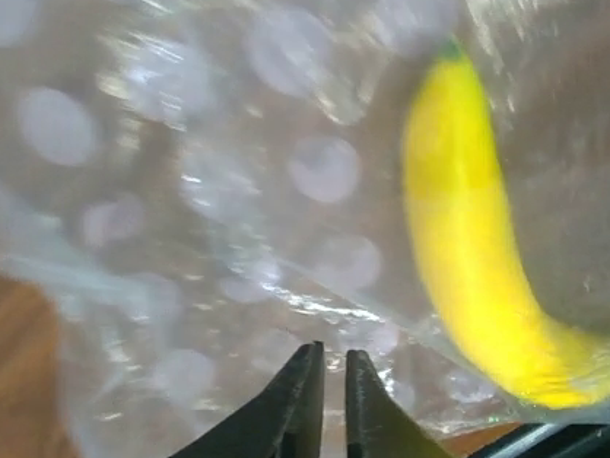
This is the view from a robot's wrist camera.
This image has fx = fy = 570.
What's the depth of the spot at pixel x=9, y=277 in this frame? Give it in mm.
232 millimetres.

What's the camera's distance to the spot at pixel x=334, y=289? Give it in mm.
229 millimetres.

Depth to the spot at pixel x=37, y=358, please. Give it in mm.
252 millimetres.

